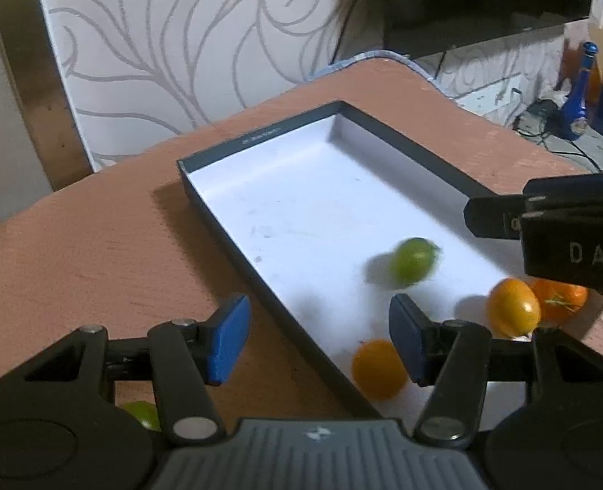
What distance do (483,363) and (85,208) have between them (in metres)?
0.382

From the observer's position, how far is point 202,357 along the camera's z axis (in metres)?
0.106

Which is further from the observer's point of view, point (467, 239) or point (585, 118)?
point (585, 118)

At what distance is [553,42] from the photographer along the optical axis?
1.041m

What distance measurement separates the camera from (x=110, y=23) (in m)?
0.413

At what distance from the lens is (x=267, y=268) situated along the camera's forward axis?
29.9 cm

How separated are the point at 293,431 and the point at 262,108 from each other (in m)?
0.466

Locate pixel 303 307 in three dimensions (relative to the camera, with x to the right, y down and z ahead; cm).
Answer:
(0.1, 4.1, 27.3)

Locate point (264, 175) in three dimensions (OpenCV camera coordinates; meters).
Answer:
(-0.033, -0.063, 0.377)

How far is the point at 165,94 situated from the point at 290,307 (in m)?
0.382

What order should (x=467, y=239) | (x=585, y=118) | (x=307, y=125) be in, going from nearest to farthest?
(x=467, y=239), (x=307, y=125), (x=585, y=118)

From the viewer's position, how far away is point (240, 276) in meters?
0.296

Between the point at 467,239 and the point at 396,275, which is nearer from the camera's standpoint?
the point at 396,275

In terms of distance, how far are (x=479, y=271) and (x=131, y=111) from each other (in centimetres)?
45.6

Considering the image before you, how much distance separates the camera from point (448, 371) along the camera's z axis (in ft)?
0.264

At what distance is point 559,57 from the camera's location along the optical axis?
1114 mm

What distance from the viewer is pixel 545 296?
22.9 cm

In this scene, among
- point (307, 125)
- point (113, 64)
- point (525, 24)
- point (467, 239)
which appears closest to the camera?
point (467, 239)

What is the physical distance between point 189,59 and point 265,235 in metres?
0.320

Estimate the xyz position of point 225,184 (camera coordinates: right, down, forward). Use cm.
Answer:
(-6.7, -5.2, 36.3)

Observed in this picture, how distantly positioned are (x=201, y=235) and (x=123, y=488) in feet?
0.947

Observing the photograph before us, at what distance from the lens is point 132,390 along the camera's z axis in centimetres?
23.3

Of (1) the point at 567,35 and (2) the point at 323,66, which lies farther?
(1) the point at 567,35
